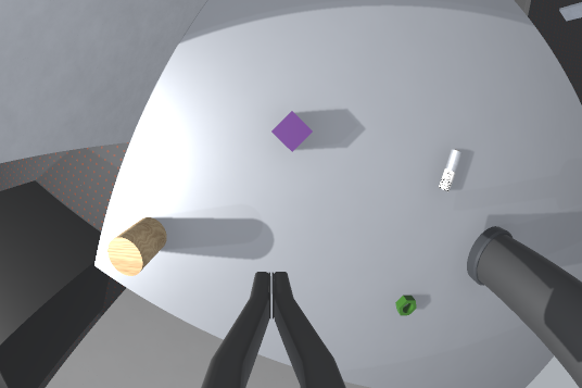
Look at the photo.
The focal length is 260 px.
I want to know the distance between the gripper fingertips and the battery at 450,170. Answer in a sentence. Measured from the fingertips, the battery at 450,170 is 240mm away.
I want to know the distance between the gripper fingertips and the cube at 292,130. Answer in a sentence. Measured from the fingertips, the cube at 292,130 is 138mm away.
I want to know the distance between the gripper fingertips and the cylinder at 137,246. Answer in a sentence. Measured from the fingertips, the cylinder at 137,246 is 144mm away.
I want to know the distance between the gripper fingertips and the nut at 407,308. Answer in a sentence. Measured from the fingertips, the nut at 407,308 is 248mm away.
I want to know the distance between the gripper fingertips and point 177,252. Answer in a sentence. Measured from the fingertips, point 177,252 is 171mm away.
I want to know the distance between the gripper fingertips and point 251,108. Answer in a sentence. Measured from the fingertips, point 251,108 is 175mm away.
